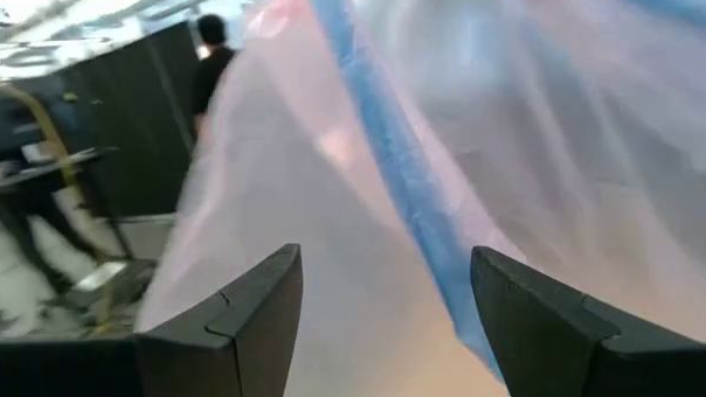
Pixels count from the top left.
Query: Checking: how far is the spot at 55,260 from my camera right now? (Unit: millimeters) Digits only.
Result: 2484
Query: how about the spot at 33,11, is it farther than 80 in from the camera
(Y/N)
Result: Y
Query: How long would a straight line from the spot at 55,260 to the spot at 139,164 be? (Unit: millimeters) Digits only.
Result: 1185
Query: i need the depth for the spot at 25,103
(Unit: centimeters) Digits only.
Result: 206.5
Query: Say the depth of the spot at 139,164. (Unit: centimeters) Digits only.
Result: 342.6
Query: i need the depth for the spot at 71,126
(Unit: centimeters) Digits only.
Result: 222.3
